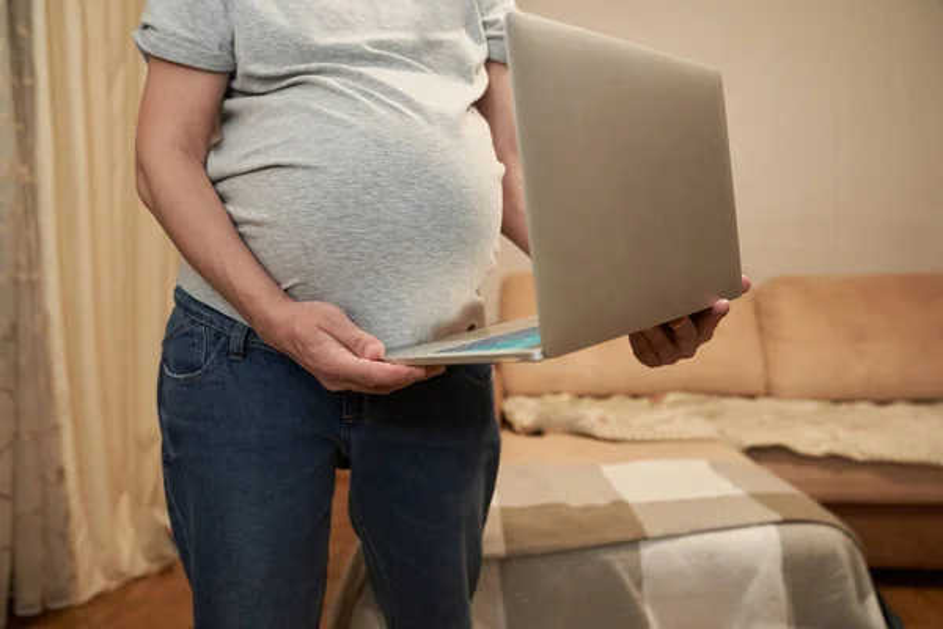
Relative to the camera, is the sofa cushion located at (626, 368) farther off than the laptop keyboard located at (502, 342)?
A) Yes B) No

A

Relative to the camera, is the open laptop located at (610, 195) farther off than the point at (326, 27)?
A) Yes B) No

B

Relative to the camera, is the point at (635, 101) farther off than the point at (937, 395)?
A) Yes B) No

B

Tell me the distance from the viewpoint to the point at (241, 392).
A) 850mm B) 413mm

A

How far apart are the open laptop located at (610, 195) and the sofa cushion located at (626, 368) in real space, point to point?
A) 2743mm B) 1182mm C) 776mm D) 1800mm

D

